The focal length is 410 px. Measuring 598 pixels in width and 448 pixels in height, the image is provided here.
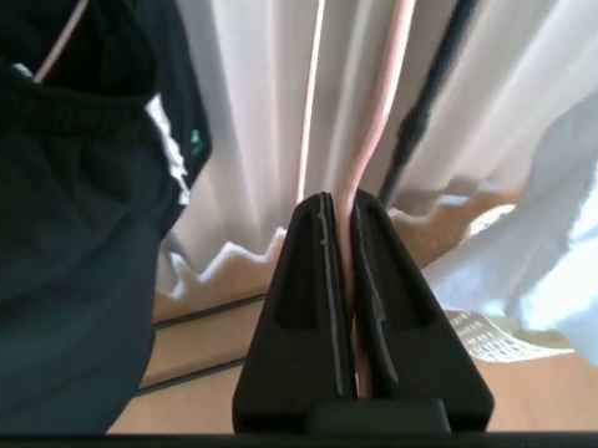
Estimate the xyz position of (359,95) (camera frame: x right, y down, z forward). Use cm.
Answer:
(11.1, -23.9, 75.2)

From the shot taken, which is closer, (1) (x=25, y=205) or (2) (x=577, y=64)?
(1) (x=25, y=205)

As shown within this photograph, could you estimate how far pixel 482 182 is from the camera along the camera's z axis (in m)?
1.316

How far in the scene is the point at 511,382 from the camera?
1.163 meters

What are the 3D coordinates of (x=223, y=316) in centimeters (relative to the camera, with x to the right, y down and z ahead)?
(-22.6, 27.7, 121.8)

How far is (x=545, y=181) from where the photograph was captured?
41.4 cm

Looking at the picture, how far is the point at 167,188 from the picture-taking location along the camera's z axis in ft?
1.427

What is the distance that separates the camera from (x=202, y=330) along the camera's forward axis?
1.195 m

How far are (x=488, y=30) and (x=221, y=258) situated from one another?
94.2 cm

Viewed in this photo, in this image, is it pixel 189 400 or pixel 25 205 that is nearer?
pixel 25 205

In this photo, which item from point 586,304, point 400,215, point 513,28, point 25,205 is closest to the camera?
point 25,205

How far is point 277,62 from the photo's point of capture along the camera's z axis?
26.25 inches

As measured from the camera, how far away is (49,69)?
31.5 cm

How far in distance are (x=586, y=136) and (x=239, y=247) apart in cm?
100.4

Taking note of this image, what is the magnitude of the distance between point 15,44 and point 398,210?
121.2cm

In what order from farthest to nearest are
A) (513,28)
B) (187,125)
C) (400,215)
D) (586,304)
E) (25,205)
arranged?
(400,215)
(513,28)
(187,125)
(586,304)
(25,205)

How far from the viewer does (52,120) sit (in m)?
0.268

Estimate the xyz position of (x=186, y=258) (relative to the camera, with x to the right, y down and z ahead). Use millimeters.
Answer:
(-310, 94, 1120)

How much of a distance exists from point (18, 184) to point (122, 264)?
133 millimetres

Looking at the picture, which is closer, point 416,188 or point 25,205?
point 25,205

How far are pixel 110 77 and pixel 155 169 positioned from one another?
0.088 meters

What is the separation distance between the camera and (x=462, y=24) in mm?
376

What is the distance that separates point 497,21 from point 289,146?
44.8 centimetres
